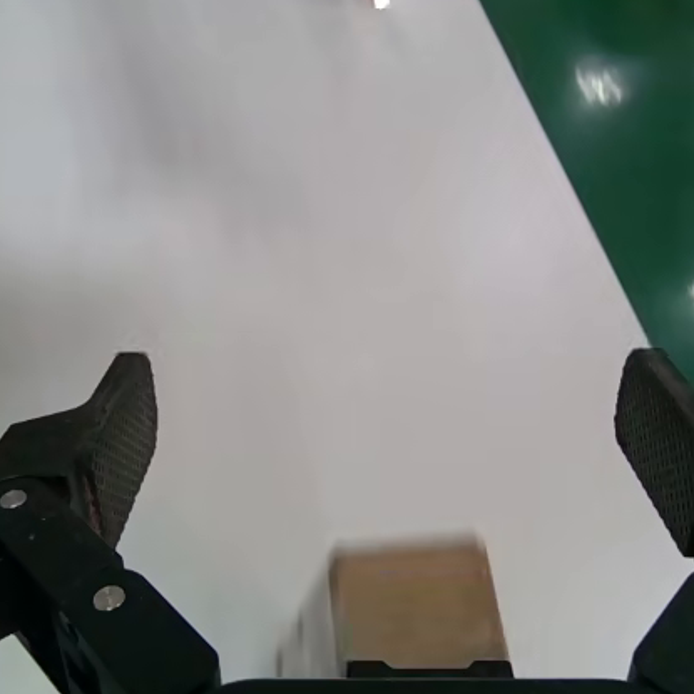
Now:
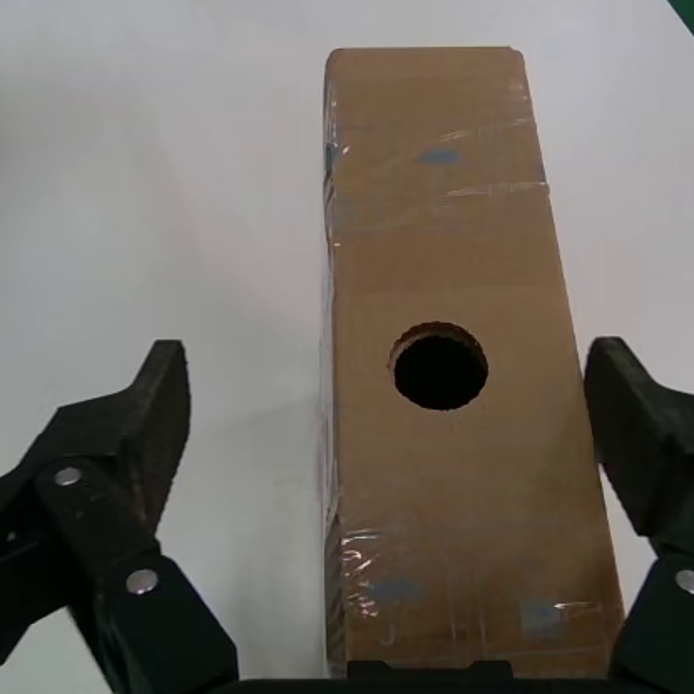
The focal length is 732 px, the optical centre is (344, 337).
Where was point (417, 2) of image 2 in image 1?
[404, 305]
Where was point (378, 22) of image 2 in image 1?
[369, 318]
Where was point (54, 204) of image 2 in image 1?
hidden
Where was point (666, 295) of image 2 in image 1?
[587, 626]
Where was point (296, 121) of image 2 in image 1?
[284, 402]
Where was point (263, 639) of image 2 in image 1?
out of view
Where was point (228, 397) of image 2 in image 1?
hidden
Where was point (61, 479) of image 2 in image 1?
on the gripper
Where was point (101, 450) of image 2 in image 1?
on the gripper
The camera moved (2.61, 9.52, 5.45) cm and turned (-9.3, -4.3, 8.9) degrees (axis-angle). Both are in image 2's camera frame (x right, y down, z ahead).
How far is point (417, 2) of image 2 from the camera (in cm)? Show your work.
Same point in image 1: (404, 305)
Lens distortion: small
With the camera's turn undone = (404, 305) rotated by (9.3, 4.3, -8.9) degrees = (446, 170)
Parallax in y = 170 − 2 = 168 px
Pixels from centre = 170 − 337 = -167 px
Depth = (focal length × move down − pixels from centre × move ahead) ÷ parallax = (732 × 9.52 − (-167) × 5.45) ÷ 168 = (6968.64 − (-910.15)) ÷ 168 = 7878.79 ÷ 168 = 46.9 cm
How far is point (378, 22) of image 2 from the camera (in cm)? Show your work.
Same point in image 1: (369, 318)
Lens distortion: small
With the camera's turn undone = (369, 318) rotated by (9.3, 4.3, -8.9) degrees = (412, 189)
Parallax in y = 189 − 22 = 167 px
Pixels from centre = 189 − 337 = -148 px
Depth = (focal length × move down − pixels from centre × move ahead) ÷ parallax = (732 × 9.52 − (-148) × 5.45) ÷ 167 = (6968.64 − (-806.6)) ÷ 167 = 7775.24 ÷ 167 = 46.6 cm
